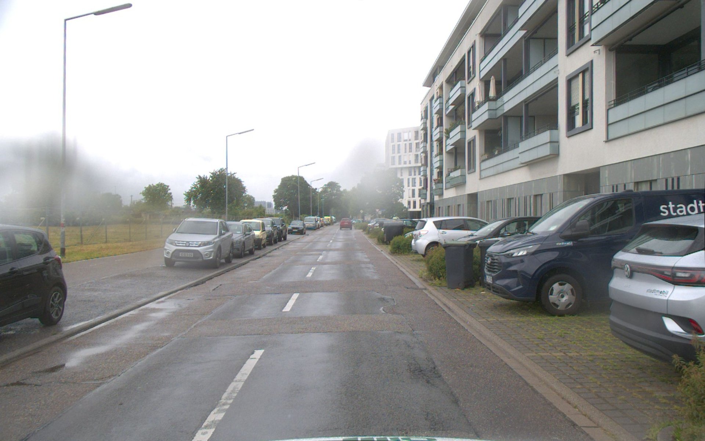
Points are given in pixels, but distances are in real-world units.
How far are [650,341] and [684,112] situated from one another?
14778mm

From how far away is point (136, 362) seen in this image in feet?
22.8

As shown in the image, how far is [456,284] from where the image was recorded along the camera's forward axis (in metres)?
13.7

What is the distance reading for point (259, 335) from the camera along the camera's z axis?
8.28 meters

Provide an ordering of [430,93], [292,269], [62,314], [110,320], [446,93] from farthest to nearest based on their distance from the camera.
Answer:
1. [430,93]
2. [446,93]
3. [292,269]
4. [110,320]
5. [62,314]

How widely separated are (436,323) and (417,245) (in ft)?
43.7

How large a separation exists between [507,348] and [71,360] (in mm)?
5299

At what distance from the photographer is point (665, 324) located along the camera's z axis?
5230 millimetres

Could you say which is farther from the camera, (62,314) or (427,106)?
(427,106)

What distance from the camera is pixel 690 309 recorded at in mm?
4925

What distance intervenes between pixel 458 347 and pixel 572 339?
1.61 metres

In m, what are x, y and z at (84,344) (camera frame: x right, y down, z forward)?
(-3.74, 1.65, 8.11)

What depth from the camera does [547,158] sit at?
2943cm

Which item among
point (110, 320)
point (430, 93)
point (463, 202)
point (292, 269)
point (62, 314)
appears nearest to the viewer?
point (62, 314)

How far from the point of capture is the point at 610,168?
22.7 m

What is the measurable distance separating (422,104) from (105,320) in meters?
70.6

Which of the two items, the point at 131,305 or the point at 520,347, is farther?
the point at 131,305

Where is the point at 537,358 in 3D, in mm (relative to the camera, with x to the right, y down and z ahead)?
(2067, 1551, 6826)

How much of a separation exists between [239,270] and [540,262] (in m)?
13.0

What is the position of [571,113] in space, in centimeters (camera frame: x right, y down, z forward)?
(960, -445, 2671)

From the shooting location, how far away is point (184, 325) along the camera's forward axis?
9.50m

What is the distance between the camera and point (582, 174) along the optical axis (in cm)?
2750

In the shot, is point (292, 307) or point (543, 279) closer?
point (543, 279)
